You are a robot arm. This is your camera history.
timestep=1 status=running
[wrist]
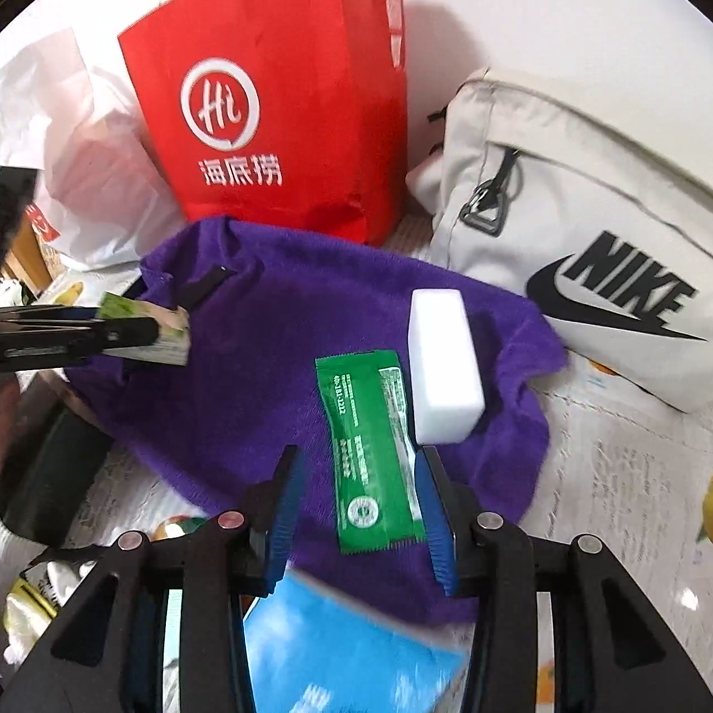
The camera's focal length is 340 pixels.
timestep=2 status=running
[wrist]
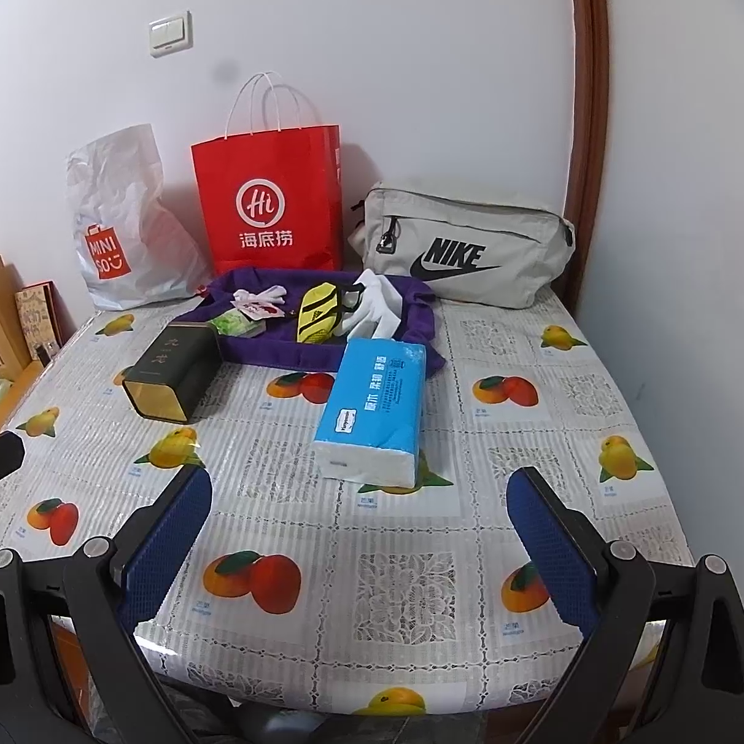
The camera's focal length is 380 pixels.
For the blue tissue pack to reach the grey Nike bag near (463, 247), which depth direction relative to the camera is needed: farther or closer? Farther.
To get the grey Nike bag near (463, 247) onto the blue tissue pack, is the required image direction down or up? Down.
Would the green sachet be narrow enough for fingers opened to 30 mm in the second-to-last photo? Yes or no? No.
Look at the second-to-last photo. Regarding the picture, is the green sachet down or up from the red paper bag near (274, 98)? Down.
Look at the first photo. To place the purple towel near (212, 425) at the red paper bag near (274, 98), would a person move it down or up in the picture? Up.
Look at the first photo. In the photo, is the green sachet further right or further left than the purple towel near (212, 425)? Right.
